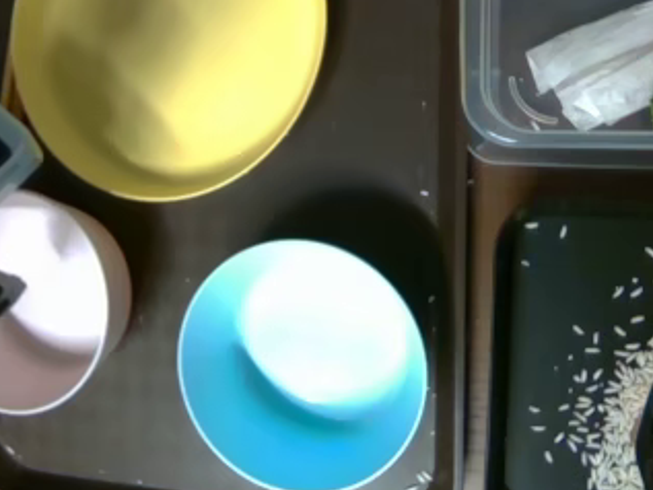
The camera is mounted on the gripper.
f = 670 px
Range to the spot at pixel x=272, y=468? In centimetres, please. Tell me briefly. The depth of the spot at pixel x=272, y=468 is 33.1 centimetres.
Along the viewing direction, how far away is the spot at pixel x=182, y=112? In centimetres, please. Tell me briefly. From where the picture was taken, the spot at pixel x=182, y=112 is about 36.6 centimetres away.
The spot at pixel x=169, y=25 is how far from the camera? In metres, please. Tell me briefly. Measured from the camera, the spot at pixel x=169, y=25 is 0.364 metres away.
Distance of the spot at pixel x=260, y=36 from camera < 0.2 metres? no
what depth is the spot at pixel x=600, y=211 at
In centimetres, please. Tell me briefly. In this image, the depth of the spot at pixel x=600, y=211 is roughly 32.2 centimetres.
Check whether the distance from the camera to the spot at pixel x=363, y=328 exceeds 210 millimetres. yes
